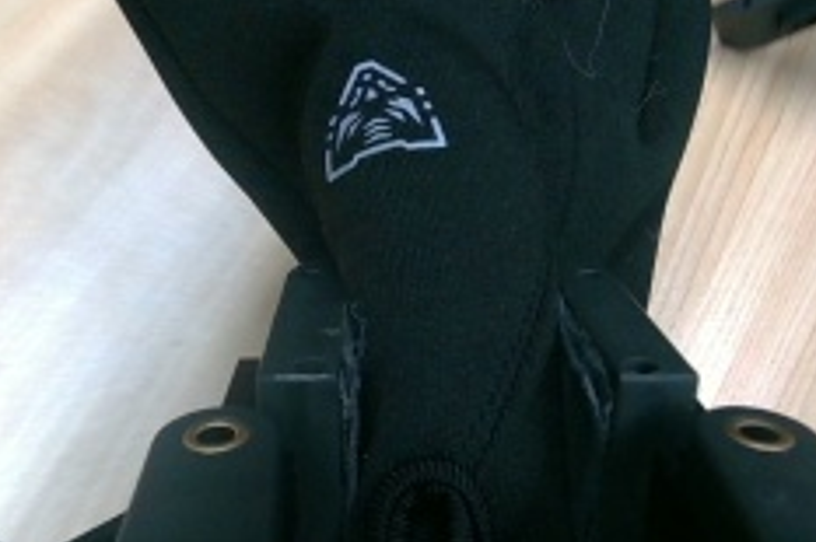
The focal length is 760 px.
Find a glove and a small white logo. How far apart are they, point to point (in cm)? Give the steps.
Glove: pixel (432, 68), depth ~ 10.3 cm
Small white logo: pixel (383, 120), depth ~ 10.1 cm
Difference in the image plane ~ 1.0 cm
Depth difference = 10.3 - 10.1 = 0.2 cm
Straight-line distance = sqrt(difference in the image plane**2 + depth difference**2) = sqrt(1.0**2 + 0.2**2) = 1.0 cm
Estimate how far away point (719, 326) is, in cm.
22.7
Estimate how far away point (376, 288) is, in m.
0.096
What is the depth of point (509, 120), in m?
0.103
